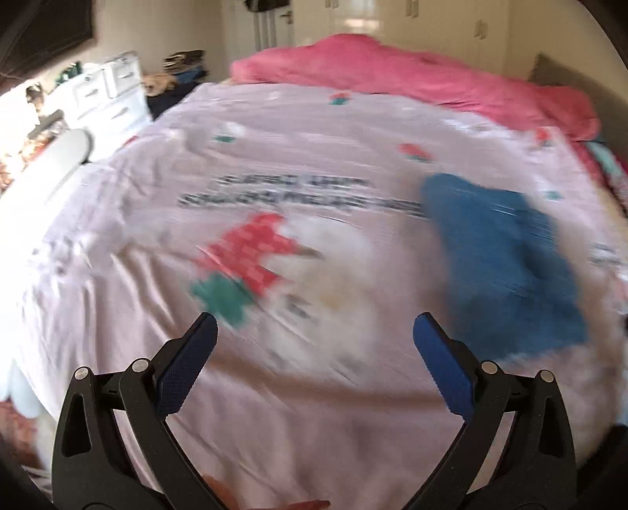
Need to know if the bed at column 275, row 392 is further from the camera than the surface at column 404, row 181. Nope.
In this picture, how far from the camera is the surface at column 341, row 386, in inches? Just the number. 5.3
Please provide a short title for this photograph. Gripper Above a Bed
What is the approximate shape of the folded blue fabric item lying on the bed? Roughly rectangular
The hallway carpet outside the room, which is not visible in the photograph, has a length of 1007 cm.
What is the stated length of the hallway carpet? 1007 cm
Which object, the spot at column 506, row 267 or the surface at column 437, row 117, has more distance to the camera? surface at column 437, row 117
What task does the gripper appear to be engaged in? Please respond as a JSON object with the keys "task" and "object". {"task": "folding or handling laundry", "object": "blue fabric item"}
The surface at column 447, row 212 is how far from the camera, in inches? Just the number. 7.1
